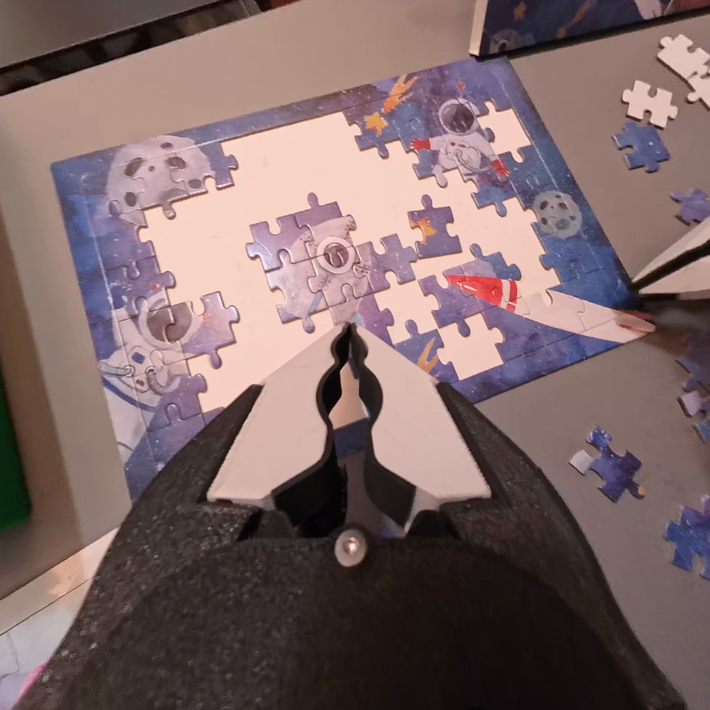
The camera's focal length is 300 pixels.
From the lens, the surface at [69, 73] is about 0.193 metres away.
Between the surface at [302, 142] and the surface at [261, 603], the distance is 0.224 metres.
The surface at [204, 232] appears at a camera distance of 0.174 metres.
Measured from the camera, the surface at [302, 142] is 0.188 metres away.
